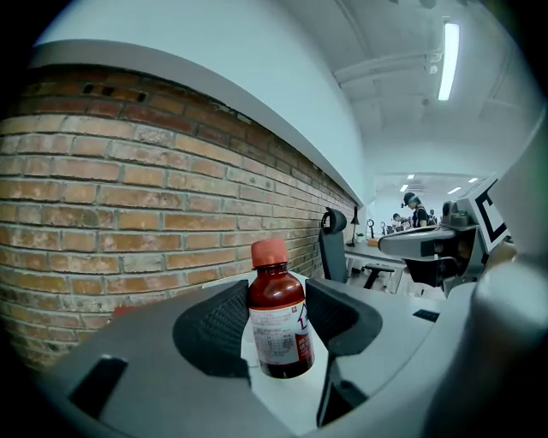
Tell me how far into the scene the spot at pixel x=229, y=268 sits, measured from the camera. In meters, please. No need to be exact.
roughly 0.44 m
Tell me how far into the scene the spot at pixel x=297, y=224 sits, measured from the camera. In meters, please. No need to be exact.
roughly 0.73 m
Tell me how far into the scene the spot at pixel x=392, y=265 sits, measured from the camera. In meters, please. No need to be exact.
roughly 0.89 m
